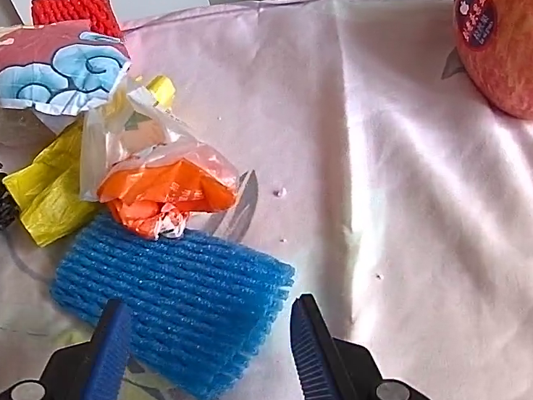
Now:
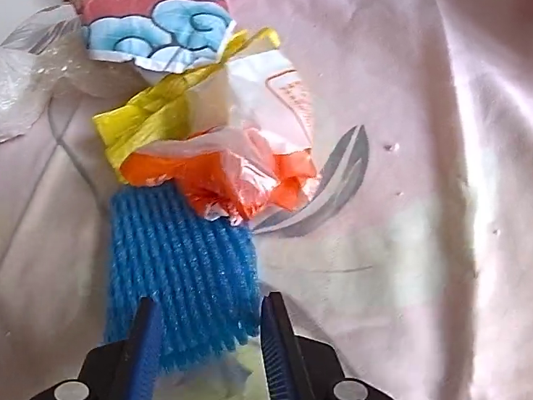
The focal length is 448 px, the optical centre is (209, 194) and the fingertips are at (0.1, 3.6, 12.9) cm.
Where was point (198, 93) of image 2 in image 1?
[89, 136]
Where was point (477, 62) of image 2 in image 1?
[374, 99]
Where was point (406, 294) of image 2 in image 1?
[282, 341]
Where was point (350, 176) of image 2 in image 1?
[237, 223]
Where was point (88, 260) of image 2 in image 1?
[1, 305]
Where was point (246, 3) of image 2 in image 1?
[157, 44]
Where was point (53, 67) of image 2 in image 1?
out of view
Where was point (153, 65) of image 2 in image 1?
[51, 109]
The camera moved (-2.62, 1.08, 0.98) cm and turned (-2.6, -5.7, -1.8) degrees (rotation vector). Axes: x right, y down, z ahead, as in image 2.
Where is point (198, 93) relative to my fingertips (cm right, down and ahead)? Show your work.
Same point in image 1: (89, 136)
Lens distortion: small
Without the rotation = (89, 136) rotated by (2.6, 5.7, 1.8) degrees = (137, 114)
Disparity in x = 137 - 198 = -61 px
Pixels from centre = 137 - 209 = -72 px
Depth = (focal length * move right - pixels from centre * move ahead) / disparity = (448 * (-2.62) - (-72) * 0.98) / (-61) = (-1173.76 - (-70.56)) / (-61) = -1103.2 / (-61) = 18.1 cm
Right of the camera = (x - centre x) * depth / focal length = (198 - 209) * 18.1 / 448 = -0.4 cm
Down from the camera = (y - centre y) * depth / focal length = (93 - 194) * 18.1 / 448 = -4.1 cm
From the fingertips = (right, down, depth) - fingertips = (-0.4, -4.1, 18.1) - (0.1, 3.6, 12.9) = (-0.5, -7.7, 5.2) cm
Would closing now pinch that exact spot? no
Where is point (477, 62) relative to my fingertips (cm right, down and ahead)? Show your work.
Same point in image 1: (374, 99)
Lens distortion: too large to triangulate
Depth ≈ 17.0 cm
Right of the camera ≈ 12.1 cm
Down from the camera ≈ -5.9 cm
From the fingertips = (right, down, depth) - fingertips = (12.1, -5.9, 17.0) - (0.1, 3.6, 12.9) = (12.0, -9.5, 4.1) cm
Would closing now pinch that exact spot? no
